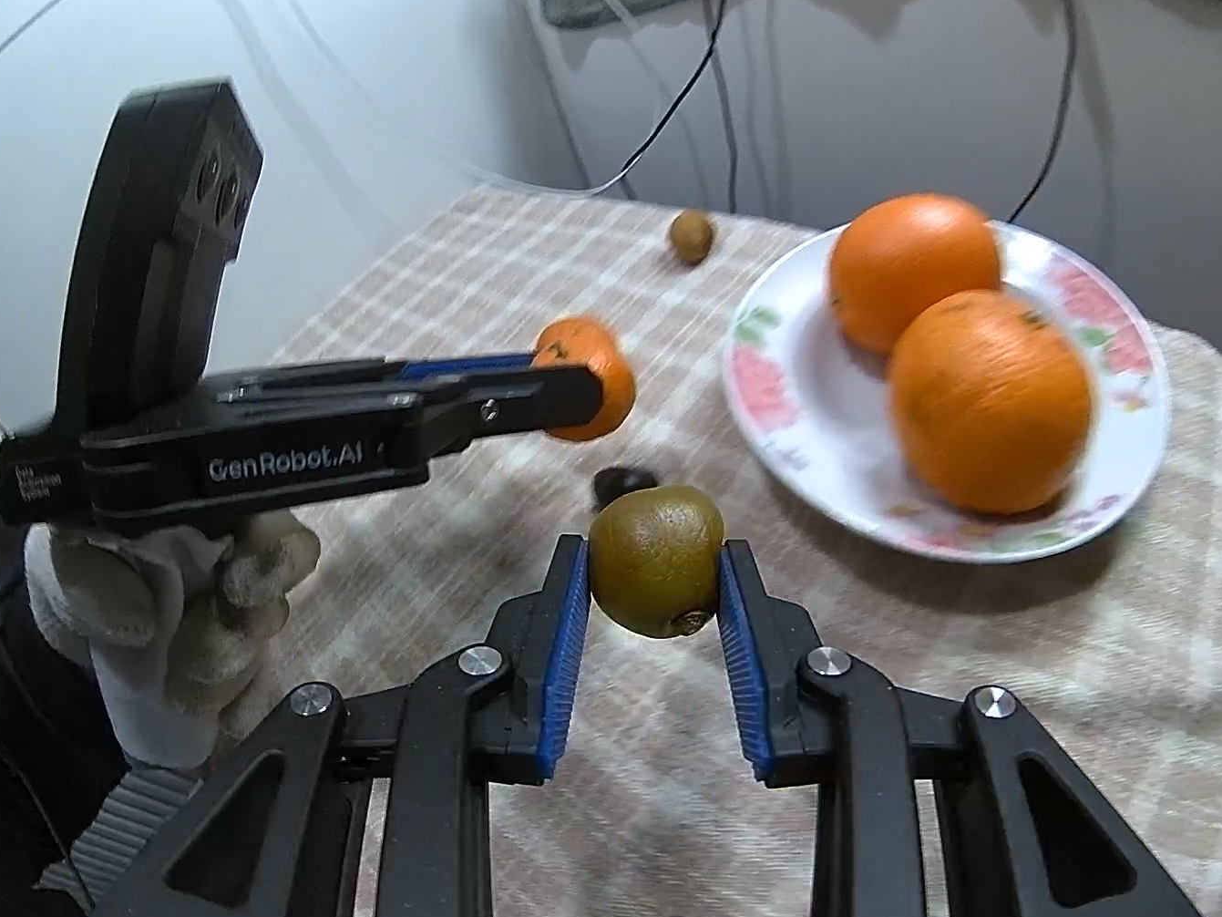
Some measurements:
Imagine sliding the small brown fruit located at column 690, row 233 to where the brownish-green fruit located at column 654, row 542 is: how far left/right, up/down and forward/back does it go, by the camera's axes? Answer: 0.9 inches left, then 5.0 inches down, then 7.7 inches back
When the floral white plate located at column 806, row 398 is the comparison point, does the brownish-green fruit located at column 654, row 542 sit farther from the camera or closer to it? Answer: closer
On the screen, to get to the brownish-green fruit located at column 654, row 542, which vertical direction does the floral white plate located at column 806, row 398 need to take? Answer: down
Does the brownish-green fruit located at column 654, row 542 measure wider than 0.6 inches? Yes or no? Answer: yes
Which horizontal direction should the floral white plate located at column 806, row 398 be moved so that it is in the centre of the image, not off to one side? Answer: left
